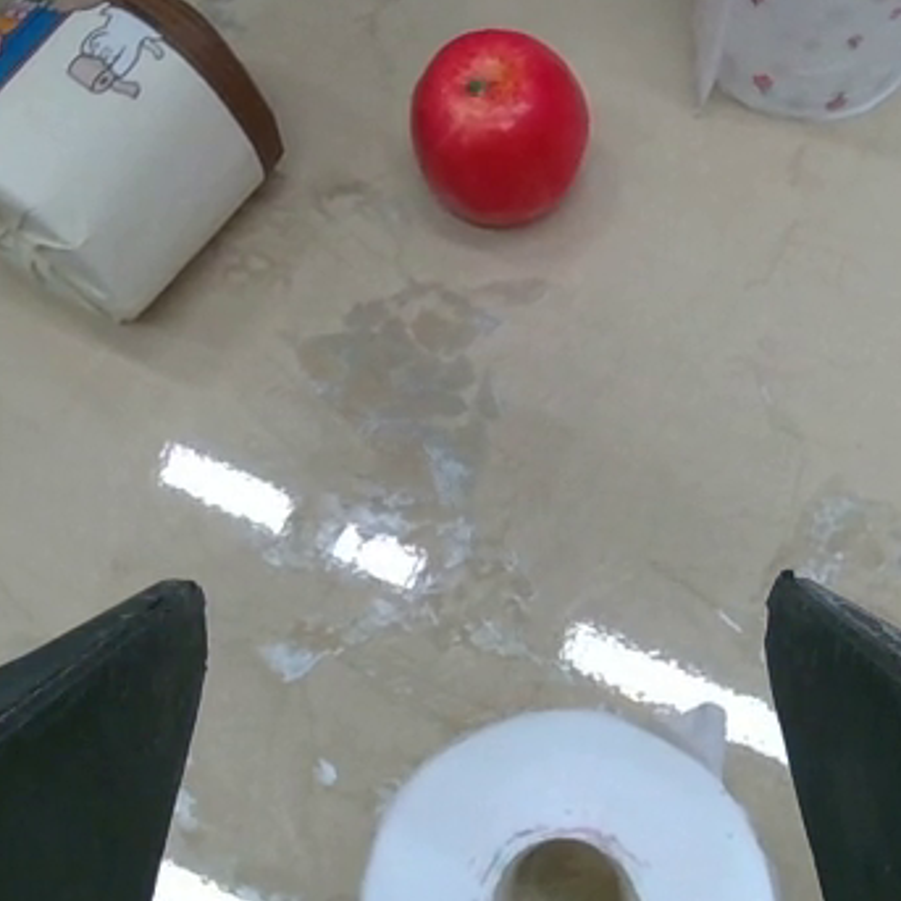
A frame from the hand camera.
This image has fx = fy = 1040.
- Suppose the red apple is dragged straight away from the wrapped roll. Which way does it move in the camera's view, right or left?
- right
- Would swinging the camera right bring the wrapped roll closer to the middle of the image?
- no
